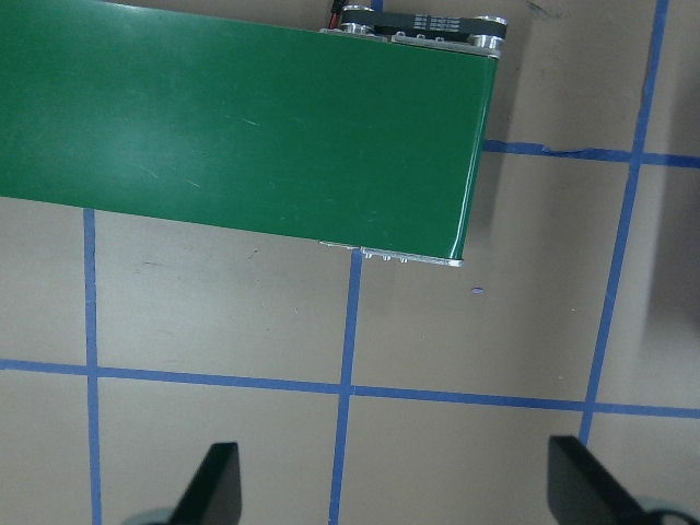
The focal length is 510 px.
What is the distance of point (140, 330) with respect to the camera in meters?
0.48

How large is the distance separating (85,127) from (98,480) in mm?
358

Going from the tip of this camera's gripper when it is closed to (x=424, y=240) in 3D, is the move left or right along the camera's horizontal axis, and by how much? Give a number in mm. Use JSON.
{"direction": "right", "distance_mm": 41}

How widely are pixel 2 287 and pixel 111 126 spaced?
217mm

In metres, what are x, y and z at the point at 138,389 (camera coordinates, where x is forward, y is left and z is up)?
(0.492, 0.213, -0.128)

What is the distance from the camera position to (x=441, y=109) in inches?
14.55

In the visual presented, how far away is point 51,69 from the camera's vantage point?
1.210 feet

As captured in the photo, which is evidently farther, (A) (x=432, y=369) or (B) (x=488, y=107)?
(A) (x=432, y=369)

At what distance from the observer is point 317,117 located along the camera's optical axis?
1.220ft

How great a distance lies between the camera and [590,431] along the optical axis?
0.50m

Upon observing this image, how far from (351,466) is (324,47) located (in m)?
0.39

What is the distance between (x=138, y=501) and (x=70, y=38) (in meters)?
0.44

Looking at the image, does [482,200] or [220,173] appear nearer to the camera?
[220,173]

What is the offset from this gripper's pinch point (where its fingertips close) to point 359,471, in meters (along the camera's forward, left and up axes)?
(0.350, 0.008, -0.155)

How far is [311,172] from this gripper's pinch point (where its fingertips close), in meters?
0.26

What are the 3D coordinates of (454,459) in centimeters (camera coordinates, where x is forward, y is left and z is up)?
(50.7, -9.8, -20.2)

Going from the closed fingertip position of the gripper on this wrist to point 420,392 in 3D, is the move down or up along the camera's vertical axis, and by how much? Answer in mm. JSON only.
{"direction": "down", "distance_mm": 69}

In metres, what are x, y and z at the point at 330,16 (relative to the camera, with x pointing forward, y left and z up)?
(0.420, 0.021, 0.202)

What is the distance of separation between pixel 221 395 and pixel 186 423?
0.156 ft

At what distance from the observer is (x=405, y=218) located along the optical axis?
38.3cm

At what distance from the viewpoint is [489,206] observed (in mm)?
454

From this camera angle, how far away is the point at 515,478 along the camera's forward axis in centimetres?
51.1

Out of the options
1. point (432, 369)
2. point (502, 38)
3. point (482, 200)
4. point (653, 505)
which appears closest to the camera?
point (502, 38)

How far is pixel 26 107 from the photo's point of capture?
1.223 ft

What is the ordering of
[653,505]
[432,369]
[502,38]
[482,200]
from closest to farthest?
[502,38] < [482,200] < [432,369] < [653,505]

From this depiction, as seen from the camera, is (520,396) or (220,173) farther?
(520,396)

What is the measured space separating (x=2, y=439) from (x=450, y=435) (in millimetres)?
448
